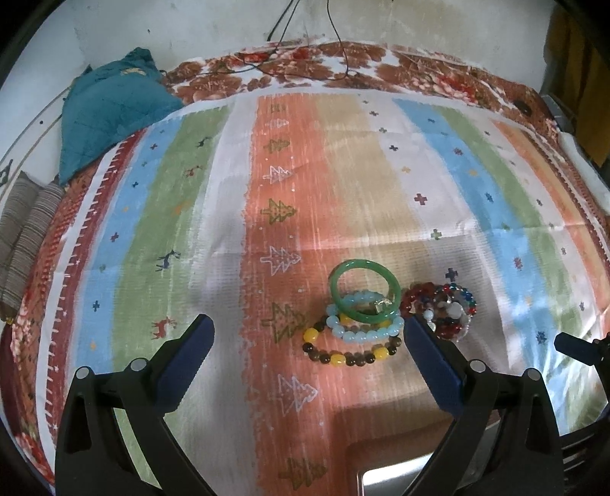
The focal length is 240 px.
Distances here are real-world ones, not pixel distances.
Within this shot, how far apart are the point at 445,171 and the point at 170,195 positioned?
0.430 metres

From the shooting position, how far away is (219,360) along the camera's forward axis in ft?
0.628

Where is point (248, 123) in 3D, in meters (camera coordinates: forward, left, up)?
(0.381, 0.112, 0.239)

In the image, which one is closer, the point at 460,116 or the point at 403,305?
the point at 403,305

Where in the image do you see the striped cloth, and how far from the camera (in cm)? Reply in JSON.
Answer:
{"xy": [343, 172], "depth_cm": 31.3}

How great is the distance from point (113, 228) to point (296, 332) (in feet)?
1.085

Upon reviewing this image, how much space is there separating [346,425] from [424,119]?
54.6cm

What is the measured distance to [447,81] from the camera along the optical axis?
1.698ft

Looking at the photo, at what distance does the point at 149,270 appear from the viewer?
24.1cm

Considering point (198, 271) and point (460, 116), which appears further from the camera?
point (460, 116)

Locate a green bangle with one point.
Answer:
[364, 294]

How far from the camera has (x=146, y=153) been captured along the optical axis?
14.50 inches

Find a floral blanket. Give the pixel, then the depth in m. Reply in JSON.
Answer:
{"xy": [381, 73], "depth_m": 0.513}

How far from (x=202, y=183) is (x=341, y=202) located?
202 millimetres

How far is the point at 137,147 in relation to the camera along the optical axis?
1.260ft

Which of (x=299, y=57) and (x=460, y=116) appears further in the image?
(x=299, y=57)

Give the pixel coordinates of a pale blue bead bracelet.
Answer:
(362,332)

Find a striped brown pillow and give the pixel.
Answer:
(23, 237)

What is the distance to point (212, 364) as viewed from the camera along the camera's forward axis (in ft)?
0.622

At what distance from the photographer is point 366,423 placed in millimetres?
164

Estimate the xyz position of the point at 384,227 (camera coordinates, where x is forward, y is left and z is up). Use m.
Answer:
(0.267, -0.089, 0.028)

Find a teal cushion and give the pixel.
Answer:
(111, 111)

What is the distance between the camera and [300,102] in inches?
16.54
